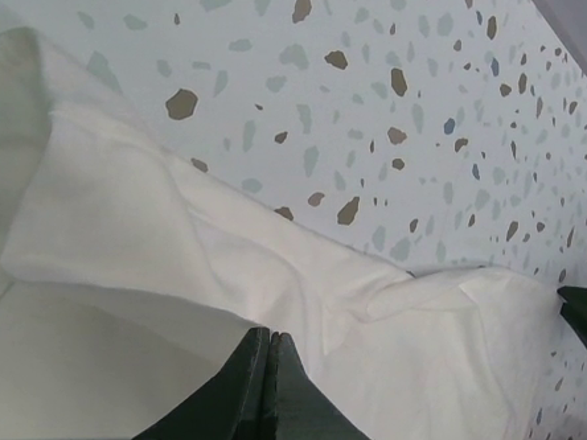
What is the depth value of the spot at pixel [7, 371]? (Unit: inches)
9.1 inches
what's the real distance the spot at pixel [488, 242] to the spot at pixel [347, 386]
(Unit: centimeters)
20.4 centimeters
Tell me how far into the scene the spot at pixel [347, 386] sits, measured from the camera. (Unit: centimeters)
37.7 centimeters
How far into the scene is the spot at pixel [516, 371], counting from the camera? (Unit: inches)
21.5 inches
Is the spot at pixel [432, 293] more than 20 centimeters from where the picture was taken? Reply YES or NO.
YES
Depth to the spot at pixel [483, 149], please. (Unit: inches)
18.0 inches
